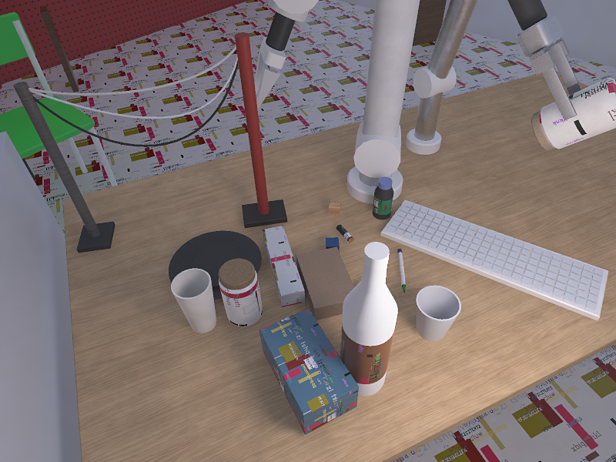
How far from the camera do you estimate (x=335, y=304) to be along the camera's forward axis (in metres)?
0.802

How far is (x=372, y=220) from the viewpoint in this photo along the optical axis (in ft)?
3.330

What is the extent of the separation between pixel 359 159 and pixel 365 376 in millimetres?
496

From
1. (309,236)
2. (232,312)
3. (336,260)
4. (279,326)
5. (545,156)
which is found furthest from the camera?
(545,156)

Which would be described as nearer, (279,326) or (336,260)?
(279,326)

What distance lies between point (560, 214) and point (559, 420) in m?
0.814

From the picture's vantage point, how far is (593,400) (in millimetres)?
1478

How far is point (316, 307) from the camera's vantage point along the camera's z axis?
0.795 m

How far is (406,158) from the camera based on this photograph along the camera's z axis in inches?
46.91

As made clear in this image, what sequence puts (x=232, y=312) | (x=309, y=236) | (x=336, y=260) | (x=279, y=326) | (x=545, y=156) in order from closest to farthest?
(x=279, y=326) → (x=232, y=312) → (x=336, y=260) → (x=309, y=236) → (x=545, y=156)

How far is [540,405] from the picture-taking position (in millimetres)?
1471

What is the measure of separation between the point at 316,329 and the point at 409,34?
56.0 cm

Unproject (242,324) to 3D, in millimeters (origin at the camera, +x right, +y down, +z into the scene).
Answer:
(-119, 171, 803)

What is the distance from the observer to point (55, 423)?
27.81 inches

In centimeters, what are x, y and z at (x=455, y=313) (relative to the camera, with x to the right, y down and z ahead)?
(25.2, 14.1, 75.0)

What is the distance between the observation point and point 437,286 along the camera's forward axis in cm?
77.1

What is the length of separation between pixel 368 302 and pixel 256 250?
415mm

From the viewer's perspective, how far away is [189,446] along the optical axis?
66.3 centimetres

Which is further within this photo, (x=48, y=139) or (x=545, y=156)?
(x=545, y=156)

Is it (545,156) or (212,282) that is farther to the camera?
(545,156)

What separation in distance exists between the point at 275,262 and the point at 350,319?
0.315 meters

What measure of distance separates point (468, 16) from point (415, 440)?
0.840 m

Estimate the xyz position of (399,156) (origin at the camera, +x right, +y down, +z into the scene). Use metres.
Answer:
(0.200, -0.163, 0.962)
